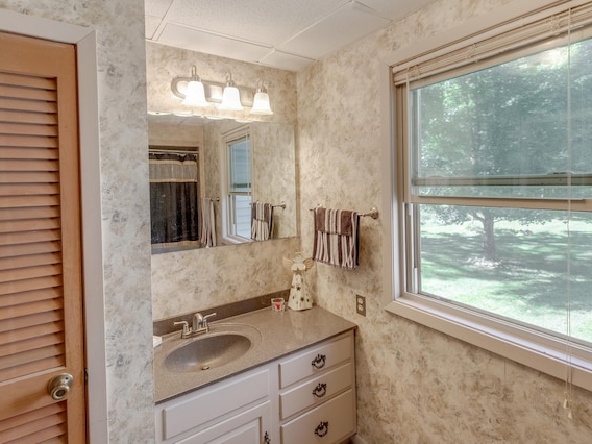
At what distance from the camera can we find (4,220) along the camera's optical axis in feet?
2.84

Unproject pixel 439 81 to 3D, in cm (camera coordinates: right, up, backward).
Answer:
(66, 65, -150)

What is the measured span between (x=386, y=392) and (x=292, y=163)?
1.53 metres

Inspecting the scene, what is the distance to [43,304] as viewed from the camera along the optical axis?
93 cm

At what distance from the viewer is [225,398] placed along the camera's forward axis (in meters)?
1.41

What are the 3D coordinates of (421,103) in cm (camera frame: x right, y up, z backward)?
(62, 59, -161)

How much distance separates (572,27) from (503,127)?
0.36 m

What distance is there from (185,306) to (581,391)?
1753mm

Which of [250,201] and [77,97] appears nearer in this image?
[77,97]

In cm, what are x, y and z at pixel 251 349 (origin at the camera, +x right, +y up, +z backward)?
(-23, -65, -160)

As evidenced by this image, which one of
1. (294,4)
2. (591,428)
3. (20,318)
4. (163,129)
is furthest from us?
(163,129)

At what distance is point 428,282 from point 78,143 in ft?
5.32

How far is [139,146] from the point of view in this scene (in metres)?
1.08

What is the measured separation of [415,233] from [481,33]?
2.98 ft

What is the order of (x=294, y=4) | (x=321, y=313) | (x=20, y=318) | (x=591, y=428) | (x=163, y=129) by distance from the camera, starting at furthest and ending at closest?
1. (x=321, y=313)
2. (x=163, y=129)
3. (x=294, y=4)
4. (x=591, y=428)
5. (x=20, y=318)

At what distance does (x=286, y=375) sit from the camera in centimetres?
159

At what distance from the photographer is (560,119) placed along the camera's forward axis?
3.80 feet

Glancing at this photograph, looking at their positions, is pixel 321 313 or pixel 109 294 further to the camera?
pixel 321 313

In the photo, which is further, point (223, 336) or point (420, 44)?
point (223, 336)

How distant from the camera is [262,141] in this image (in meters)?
2.09

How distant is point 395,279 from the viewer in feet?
5.53

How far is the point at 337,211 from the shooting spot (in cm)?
188

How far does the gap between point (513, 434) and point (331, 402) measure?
0.87 meters
